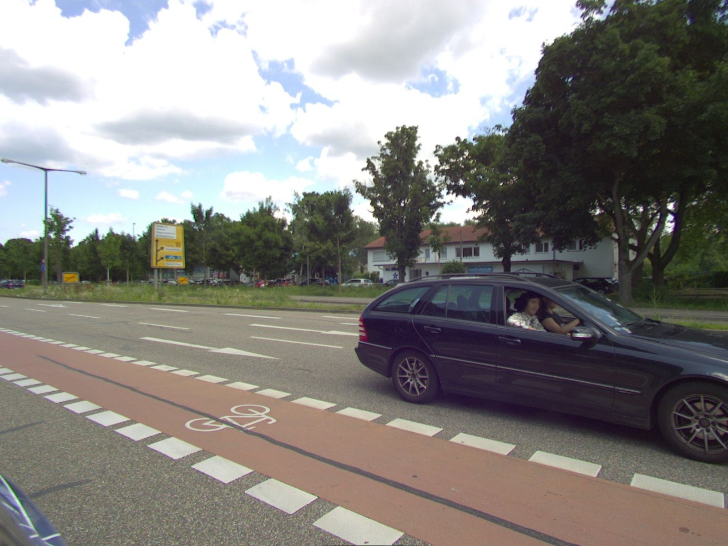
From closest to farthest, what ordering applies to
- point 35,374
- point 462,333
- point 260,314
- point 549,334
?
point 549,334 → point 462,333 → point 35,374 → point 260,314

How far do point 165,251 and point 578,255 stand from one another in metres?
43.9

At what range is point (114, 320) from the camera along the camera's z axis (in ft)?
53.5

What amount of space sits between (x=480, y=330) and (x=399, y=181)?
3683cm

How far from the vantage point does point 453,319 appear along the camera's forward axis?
4910 mm

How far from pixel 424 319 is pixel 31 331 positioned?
43.1 feet

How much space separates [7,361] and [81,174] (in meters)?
35.8

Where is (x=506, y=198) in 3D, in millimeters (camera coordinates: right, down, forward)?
(9479, -4822, 29949)

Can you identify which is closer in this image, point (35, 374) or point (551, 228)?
point (35, 374)

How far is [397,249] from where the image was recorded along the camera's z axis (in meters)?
39.8

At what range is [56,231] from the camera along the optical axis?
8038 cm

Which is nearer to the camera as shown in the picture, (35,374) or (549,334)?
(549,334)

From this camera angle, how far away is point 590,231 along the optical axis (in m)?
23.7

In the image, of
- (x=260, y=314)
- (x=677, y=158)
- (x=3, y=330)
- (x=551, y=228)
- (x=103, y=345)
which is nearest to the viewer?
(x=103, y=345)

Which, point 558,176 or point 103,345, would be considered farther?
point 558,176

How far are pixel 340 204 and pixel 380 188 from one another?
7308 mm

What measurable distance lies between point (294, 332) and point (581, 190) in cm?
1498

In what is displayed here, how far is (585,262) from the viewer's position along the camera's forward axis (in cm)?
5004

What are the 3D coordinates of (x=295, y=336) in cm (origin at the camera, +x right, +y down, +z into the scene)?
(-163, 150, 1096)

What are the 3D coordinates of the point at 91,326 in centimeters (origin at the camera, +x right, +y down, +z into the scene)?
(-846, 163, 1432)

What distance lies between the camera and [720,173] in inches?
764

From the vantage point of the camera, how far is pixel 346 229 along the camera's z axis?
35.0 m

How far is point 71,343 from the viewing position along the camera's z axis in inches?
420
